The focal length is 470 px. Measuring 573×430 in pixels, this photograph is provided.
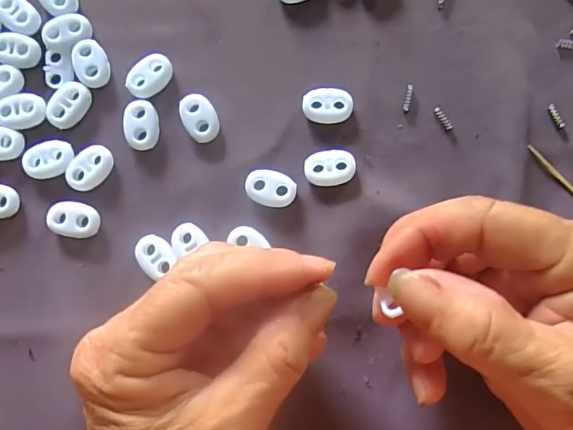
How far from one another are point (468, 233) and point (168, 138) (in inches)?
5.55

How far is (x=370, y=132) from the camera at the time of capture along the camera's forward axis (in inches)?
8.47

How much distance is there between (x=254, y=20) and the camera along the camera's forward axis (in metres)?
0.225

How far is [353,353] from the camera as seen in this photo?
0.205 meters

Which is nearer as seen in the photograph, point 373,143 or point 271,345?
point 271,345

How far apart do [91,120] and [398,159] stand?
144 mm

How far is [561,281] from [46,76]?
0.230 meters

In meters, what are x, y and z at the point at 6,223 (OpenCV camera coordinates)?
(-0.128, 0.004, 0.222)

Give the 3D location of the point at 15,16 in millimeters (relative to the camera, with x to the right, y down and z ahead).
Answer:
(-126, -93, 226)

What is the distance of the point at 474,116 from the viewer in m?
0.211

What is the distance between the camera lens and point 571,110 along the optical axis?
0.208 metres

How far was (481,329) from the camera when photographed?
13.1 cm

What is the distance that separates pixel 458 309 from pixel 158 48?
0.178 metres

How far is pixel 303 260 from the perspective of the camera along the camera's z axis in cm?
16.0

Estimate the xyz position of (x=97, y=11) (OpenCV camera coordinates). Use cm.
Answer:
(-9.0, -9.7, 23.0)

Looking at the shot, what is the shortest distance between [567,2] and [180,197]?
20.2 cm

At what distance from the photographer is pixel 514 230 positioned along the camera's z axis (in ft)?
0.470

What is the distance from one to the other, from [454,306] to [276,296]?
0.056m

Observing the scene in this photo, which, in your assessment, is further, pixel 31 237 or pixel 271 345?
pixel 31 237

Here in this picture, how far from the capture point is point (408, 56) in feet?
0.711
